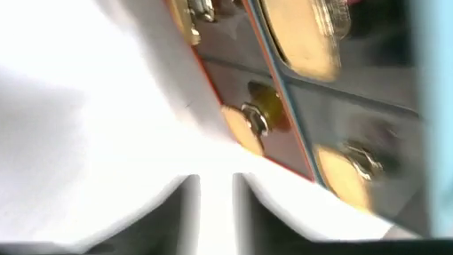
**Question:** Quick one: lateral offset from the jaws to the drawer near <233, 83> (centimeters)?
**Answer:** 0.9 cm to the right

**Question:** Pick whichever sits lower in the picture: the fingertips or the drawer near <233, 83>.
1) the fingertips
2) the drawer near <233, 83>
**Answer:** 1)

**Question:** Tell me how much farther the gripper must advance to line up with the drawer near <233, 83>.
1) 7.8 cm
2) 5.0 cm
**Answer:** 1)

